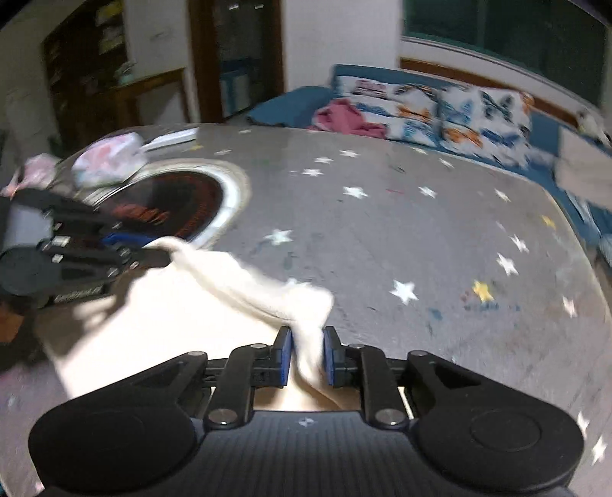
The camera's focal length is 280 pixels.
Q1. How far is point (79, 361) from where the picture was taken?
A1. 14.3cm

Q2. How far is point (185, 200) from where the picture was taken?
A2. 33.4cm

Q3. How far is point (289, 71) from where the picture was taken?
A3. 167.3cm

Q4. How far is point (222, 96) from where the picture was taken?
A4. 224.3cm

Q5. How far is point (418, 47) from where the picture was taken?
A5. 154.0cm

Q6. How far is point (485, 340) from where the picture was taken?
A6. 18.0cm

